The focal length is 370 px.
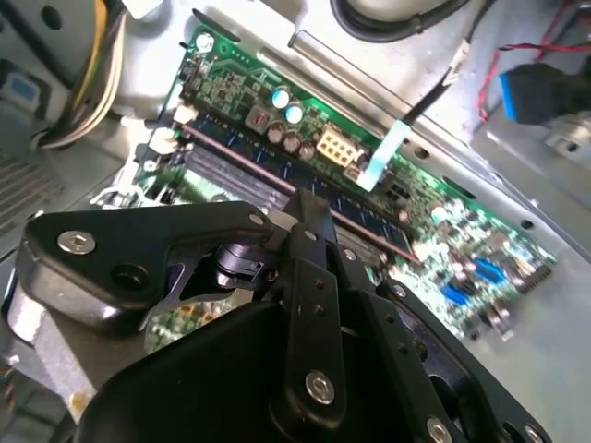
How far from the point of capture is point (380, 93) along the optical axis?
19.1 cm

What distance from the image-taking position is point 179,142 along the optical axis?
7.30 inches

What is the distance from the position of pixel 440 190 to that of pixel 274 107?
102mm

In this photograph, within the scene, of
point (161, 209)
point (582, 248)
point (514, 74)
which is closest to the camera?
point (161, 209)

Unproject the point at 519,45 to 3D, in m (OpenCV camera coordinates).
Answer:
(0.090, -0.070, 0.145)

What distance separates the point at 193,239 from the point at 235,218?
20mm

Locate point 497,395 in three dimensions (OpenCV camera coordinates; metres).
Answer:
(0.048, 0.041, 0.085)

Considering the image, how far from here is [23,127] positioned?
0.19 metres

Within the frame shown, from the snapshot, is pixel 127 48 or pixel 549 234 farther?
pixel 549 234

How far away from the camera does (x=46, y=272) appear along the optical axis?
64mm

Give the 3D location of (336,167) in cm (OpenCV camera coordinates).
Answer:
(2.2, -2.8, 19.4)

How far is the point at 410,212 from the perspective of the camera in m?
0.21

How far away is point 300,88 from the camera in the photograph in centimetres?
18.0

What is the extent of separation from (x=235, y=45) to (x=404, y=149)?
0.10m

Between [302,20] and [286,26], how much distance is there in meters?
0.01

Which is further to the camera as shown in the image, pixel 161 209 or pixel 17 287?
pixel 161 209

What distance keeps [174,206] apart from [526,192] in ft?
0.44

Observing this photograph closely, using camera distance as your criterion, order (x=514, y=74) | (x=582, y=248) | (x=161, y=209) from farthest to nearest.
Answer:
(x=514, y=74), (x=582, y=248), (x=161, y=209)

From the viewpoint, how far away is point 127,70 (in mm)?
187

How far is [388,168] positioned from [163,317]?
0.19 meters

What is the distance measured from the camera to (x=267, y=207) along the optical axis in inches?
8.13

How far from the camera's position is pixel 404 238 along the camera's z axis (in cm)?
20.1

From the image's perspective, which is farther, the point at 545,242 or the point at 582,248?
the point at 545,242
